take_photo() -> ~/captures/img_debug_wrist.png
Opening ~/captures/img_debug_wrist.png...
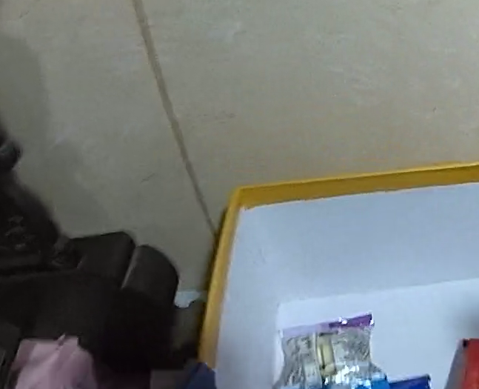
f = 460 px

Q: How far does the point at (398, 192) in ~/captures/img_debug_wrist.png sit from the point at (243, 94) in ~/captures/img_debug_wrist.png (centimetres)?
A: It comes to 11.5 centimeters.
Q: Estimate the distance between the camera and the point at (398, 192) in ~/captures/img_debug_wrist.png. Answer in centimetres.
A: About 27.1 centimeters from the camera.
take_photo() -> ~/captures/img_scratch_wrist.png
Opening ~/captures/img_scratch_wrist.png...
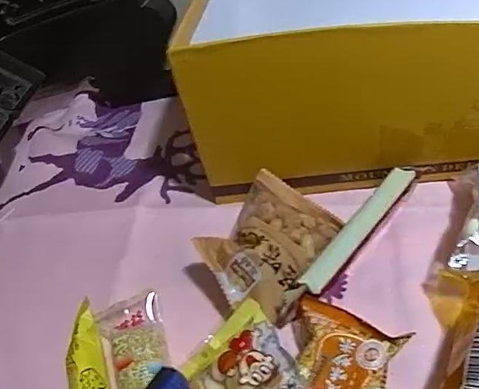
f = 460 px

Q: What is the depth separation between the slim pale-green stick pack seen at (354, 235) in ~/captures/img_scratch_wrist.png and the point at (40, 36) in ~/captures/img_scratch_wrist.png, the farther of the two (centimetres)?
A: The point at (40, 36) in ~/captures/img_scratch_wrist.png is 17.8 centimeters farther back.
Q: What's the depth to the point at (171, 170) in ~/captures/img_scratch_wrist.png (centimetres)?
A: Estimated at 36.2 centimeters.
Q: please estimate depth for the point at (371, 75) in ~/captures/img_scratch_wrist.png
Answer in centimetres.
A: 23.9 centimeters.
